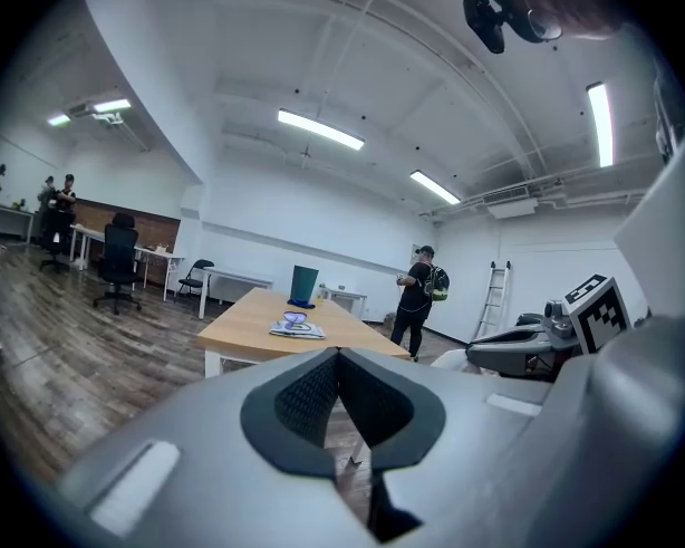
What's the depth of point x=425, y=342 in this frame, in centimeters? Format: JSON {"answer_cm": 323.7}
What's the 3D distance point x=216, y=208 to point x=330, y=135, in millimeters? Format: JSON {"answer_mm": 2423}
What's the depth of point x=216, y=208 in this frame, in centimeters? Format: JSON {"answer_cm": 256.7}
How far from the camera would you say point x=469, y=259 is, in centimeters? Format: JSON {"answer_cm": 349.3}
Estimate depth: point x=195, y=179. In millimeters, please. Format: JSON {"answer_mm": 2003}
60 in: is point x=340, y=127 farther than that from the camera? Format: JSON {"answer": true}
